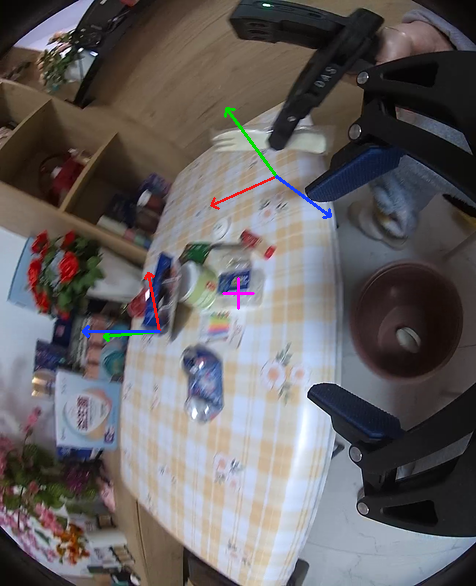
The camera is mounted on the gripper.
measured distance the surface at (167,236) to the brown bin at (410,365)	31.8 inches
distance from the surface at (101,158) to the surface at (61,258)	19.9 inches
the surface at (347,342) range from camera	26.8 inches
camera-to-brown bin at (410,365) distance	18.4 inches
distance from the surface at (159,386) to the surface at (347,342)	23.0 inches
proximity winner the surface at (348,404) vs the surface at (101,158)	the surface at (348,404)
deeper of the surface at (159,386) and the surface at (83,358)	the surface at (83,358)
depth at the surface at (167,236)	25.8 inches
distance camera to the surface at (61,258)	18.8 inches
